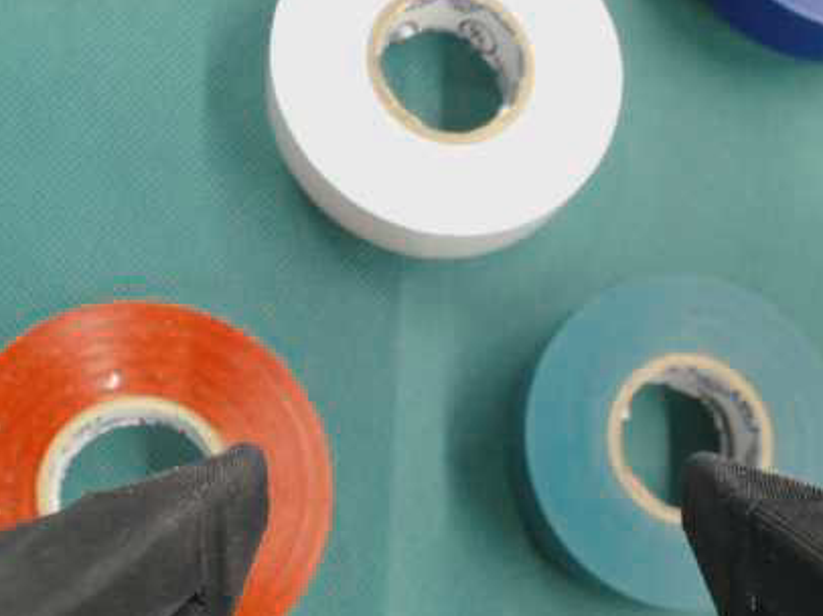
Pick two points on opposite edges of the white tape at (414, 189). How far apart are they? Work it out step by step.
Physical size ≈ 7.6 cm
Edge pixels: (268, 102), (621, 102)
Size in the image = 621 - 268 = 353 px
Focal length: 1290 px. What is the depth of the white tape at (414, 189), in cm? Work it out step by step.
Depth = focal length * physical size / size in the image = 1290 * 7.6 / 353 = 27.8 cm
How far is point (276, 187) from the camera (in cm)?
28.2
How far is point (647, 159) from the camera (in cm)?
30.3
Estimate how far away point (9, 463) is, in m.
0.244
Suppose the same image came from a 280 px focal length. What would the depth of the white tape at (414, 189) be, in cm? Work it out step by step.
Depth = focal length * physical size / size in the image = 280 * 7.6 / 353 = 6.0 cm
